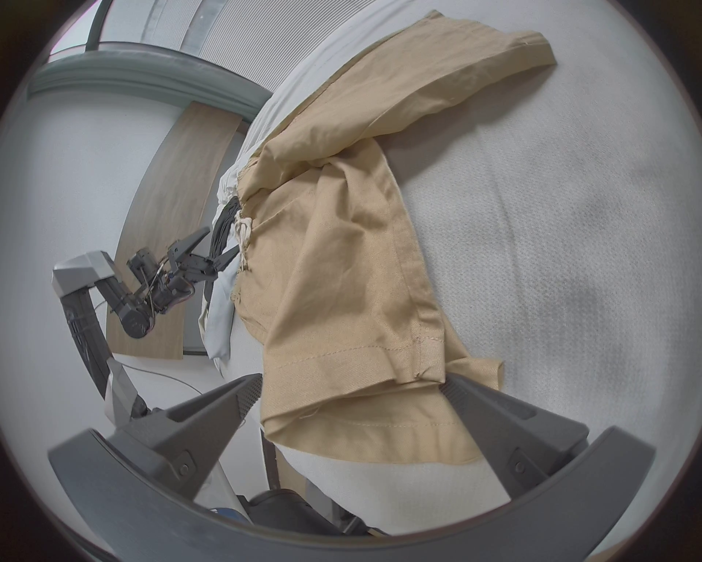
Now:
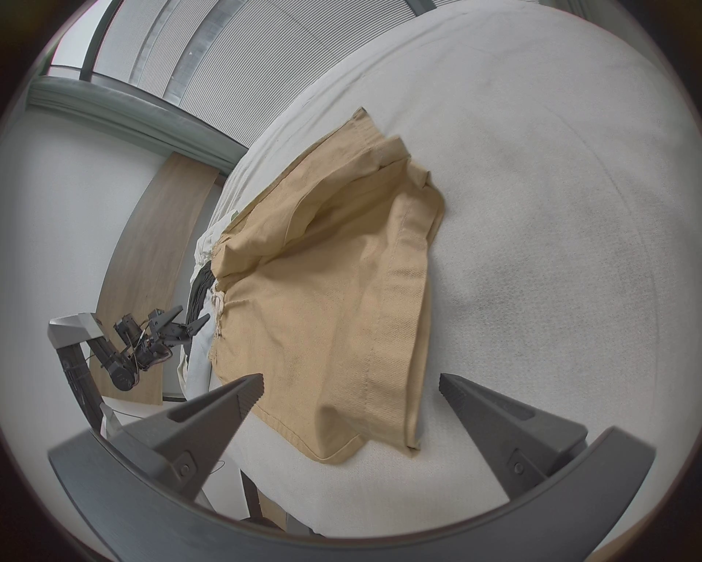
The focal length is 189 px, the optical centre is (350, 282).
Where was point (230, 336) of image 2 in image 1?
[259, 266]
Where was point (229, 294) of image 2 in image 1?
[259, 216]
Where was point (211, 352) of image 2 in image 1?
[234, 291]
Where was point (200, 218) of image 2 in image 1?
[223, 165]
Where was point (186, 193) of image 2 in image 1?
[208, 140]
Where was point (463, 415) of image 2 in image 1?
on the gripper
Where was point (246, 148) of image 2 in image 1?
[271, 92]
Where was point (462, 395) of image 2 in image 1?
on the gripper
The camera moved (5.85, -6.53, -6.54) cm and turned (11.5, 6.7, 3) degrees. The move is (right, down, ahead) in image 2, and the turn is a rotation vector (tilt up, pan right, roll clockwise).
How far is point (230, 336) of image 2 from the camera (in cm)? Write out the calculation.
In image 1: (259, 266)
Lens distortion: too large to triangulate
Depth ≈ 30.9 cm
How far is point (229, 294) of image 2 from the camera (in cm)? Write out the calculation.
In image 1: (259, 216)
Lens distortion: too large to triangulate
Depth ≈ 32.9 cm
